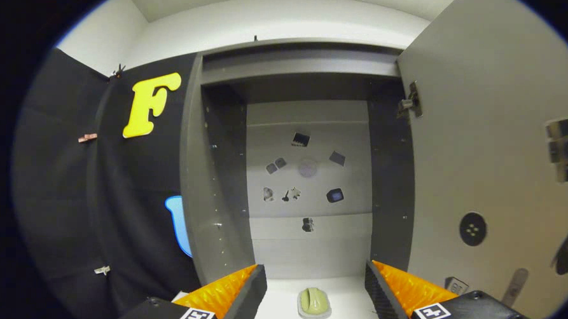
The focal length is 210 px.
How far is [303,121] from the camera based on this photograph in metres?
0.613

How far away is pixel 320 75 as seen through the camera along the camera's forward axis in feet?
1.110

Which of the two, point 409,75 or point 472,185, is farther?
point 409,75

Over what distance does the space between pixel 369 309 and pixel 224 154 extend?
552mm

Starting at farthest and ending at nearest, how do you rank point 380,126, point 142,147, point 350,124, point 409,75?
point 142,147 → point 350,124 → point 380,126 → point 409,75

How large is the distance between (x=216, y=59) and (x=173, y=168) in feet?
1.872

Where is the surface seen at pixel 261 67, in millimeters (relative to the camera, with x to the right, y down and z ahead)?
(-44, -177, 320)

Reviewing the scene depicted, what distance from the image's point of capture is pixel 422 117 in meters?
0.261

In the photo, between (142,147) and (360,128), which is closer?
(360,128)

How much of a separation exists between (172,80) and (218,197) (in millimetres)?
736

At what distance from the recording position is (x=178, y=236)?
708mm

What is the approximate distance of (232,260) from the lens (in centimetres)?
40.1

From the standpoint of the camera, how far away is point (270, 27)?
2.832ft

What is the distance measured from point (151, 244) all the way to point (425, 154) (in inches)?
39.30

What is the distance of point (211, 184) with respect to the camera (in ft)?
1.224

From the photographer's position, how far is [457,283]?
0.460 ft

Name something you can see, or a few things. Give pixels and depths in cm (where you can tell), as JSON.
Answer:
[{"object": "cabinet", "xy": [222, 152], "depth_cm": 43.3}, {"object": "square black-and-white marker", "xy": [197, 316]}, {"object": "white shelf", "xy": [349, 311], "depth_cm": 35.8}, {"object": "metal hinge", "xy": [410, 102], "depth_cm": 28.2}]

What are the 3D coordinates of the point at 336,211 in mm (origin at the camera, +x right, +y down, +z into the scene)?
(147, 172, 566)
